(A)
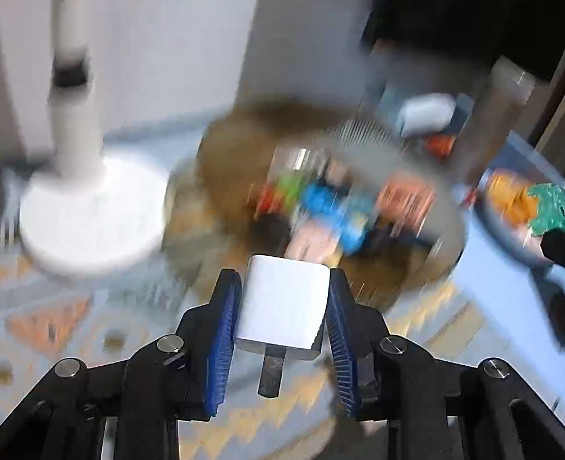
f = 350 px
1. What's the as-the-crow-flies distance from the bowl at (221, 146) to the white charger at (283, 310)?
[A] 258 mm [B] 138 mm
A
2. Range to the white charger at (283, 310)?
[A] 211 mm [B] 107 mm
B
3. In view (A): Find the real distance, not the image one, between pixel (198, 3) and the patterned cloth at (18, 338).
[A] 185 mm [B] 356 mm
B
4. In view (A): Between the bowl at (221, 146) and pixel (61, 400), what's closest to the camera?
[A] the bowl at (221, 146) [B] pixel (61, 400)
B
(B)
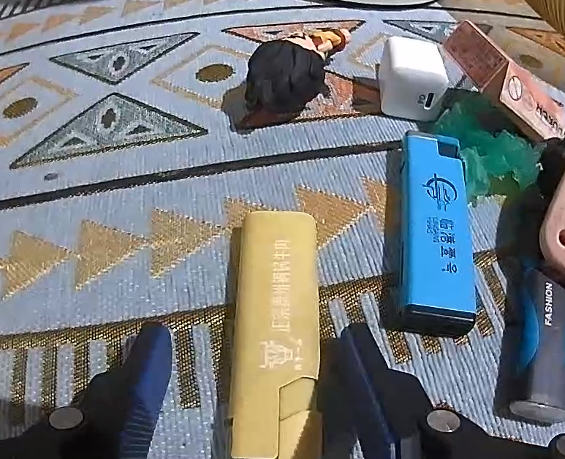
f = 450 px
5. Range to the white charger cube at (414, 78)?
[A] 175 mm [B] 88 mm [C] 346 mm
A
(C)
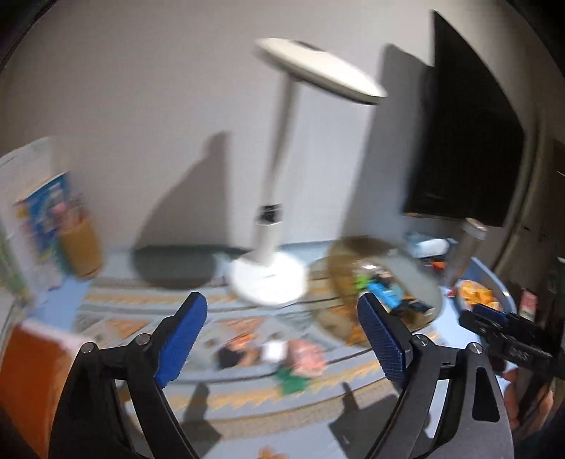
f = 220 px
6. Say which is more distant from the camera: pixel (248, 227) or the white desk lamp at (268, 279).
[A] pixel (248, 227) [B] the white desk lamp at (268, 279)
A
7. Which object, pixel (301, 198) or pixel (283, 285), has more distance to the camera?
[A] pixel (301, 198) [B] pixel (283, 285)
A
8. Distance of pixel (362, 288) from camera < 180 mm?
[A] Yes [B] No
B
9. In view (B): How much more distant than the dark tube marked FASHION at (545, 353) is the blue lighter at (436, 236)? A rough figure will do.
23 mm.
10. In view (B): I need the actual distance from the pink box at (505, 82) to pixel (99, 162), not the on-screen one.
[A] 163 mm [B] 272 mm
A
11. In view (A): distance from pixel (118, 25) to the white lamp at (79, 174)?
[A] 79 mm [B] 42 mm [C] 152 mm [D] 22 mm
C
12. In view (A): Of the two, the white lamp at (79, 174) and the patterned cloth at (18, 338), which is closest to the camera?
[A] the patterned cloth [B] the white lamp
A
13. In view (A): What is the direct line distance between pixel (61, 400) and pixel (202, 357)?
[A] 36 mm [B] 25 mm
A
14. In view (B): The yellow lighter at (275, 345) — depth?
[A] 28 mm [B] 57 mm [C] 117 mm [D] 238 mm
C
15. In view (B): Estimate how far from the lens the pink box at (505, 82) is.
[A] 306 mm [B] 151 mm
B
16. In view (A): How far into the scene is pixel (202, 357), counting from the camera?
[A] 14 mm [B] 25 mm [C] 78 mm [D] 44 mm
C
